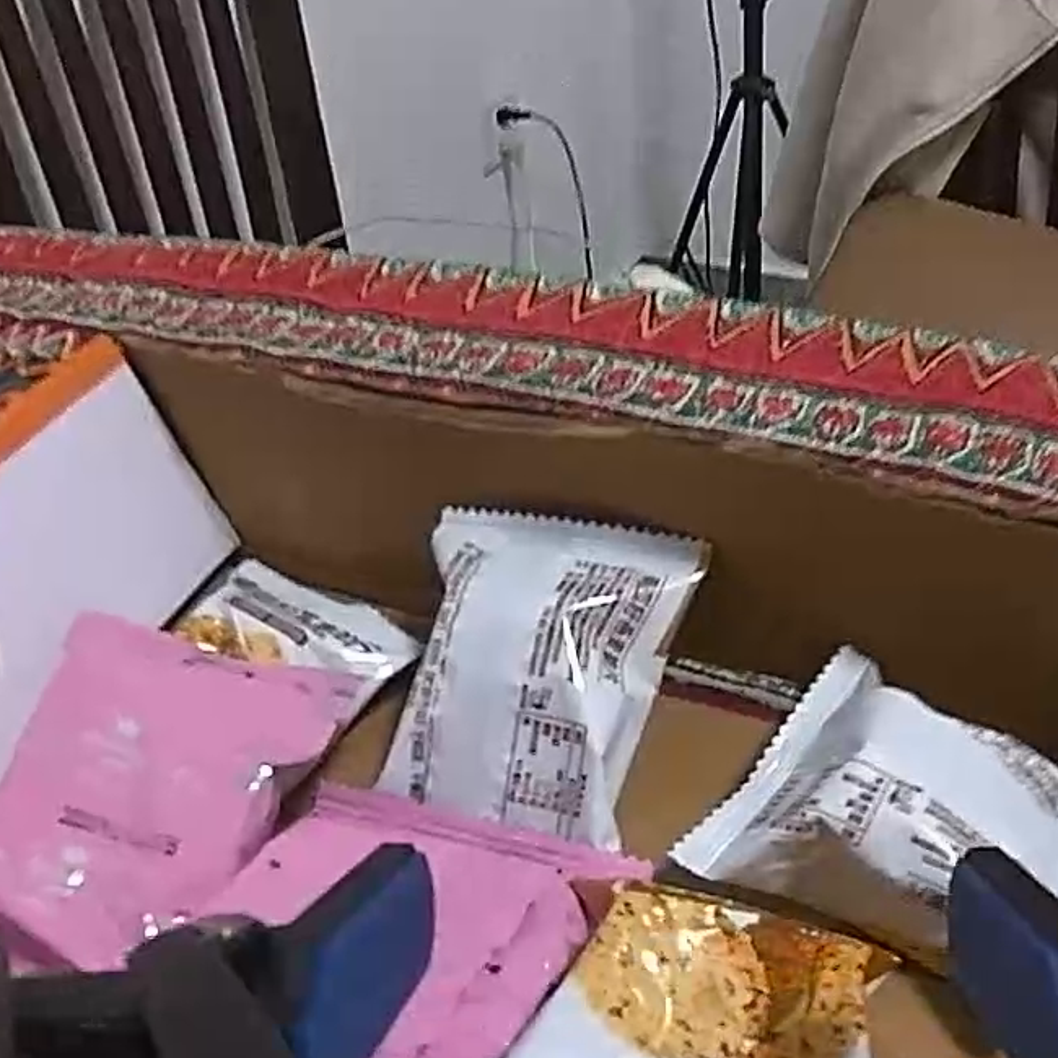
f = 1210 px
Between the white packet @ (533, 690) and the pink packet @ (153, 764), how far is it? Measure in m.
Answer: 0.079 m
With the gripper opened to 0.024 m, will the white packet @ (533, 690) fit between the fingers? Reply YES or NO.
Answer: NO
